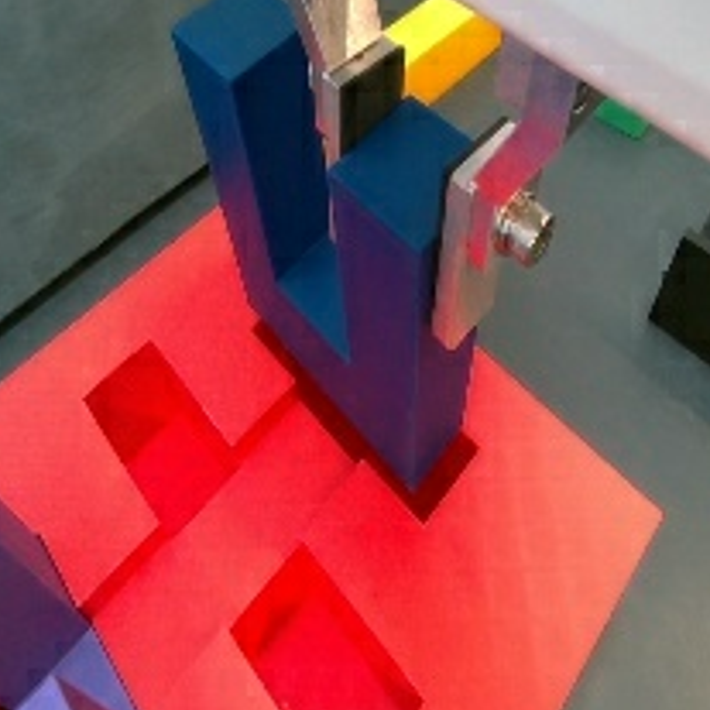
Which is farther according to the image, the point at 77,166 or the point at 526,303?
the point at 77,166

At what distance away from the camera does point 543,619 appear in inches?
7.02

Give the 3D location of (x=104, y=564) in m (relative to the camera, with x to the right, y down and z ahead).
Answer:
(-0.091, 0.057, 0.197)

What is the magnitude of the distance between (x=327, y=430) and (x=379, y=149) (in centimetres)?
11.3

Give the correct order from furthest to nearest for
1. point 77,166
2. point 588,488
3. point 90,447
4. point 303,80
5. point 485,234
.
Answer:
point 77,166 → point 90,447 → point 588,488 → point 303,80 → point 485,234

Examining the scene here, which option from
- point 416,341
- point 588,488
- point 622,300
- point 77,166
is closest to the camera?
point 416,341

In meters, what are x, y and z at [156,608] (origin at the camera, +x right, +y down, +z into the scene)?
(-0.073, 0.070, 0.198)

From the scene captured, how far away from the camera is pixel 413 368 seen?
0.499 ft

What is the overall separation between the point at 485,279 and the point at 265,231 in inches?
3.50

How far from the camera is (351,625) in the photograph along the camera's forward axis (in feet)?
0.620

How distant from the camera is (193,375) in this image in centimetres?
23.4

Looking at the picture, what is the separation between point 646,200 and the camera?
0.349 metres

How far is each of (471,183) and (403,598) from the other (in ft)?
0.383

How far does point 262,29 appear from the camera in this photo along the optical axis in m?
0.163

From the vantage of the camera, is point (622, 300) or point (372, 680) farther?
point (622, 300)

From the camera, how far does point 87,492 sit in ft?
0.693

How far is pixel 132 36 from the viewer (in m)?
0.355

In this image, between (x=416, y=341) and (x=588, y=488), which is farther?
(x=588, y=488)

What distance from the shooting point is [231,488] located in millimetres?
219

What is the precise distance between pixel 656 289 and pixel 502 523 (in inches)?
7.39

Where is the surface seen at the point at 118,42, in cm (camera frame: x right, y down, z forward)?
(-15.2, -15.1, 35.2)

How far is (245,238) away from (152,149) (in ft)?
0.626

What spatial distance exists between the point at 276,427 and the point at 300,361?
0.92 inches
